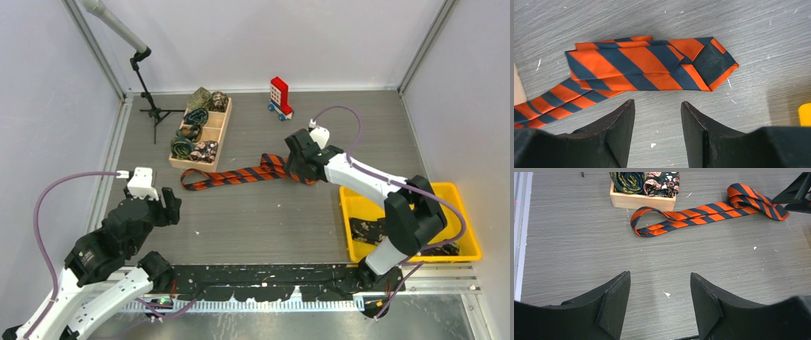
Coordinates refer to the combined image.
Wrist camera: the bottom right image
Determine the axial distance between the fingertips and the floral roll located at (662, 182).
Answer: about 27.3 centimeters
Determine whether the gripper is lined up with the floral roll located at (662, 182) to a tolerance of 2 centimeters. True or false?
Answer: false
